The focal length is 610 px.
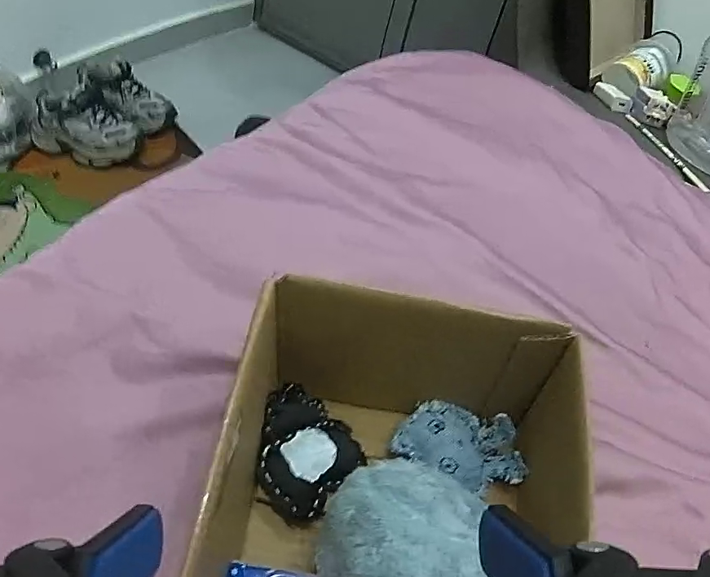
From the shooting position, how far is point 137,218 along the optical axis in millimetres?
422

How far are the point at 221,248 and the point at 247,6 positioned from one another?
141.7 cm

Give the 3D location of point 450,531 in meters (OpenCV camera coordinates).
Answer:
(0.039, 0.095, 0.225)

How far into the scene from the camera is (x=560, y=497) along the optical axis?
25.4 centimetres

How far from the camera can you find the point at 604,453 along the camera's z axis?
0.344 m

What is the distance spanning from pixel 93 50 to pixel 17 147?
350mm

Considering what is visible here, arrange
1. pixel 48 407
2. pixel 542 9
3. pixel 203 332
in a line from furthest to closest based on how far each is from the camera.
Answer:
pixel 542 9, pixel 203 332, pixel 48 407

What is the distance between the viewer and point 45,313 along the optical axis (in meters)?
0.351

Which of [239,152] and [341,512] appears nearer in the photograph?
[341,512]

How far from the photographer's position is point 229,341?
36.2 centimetres

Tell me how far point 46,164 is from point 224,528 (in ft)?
3.564

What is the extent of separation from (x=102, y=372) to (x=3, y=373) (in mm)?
64

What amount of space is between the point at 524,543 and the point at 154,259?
342mm

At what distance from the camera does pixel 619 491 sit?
33.0cm

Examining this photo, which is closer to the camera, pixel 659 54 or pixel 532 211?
pixel 532 211

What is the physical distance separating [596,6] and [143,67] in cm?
109.7

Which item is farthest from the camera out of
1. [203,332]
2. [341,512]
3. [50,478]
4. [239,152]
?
[239,152]

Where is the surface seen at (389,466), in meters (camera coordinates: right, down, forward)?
(0.015, 0.075, 0.248)

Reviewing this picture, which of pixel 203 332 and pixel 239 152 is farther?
pixel 239 152

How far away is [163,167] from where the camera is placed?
3.765 ft

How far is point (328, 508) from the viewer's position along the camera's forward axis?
0.246 m

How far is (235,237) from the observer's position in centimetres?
42.1

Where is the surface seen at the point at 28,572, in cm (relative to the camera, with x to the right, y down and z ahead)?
(-5.0, 4.2, 7.6)
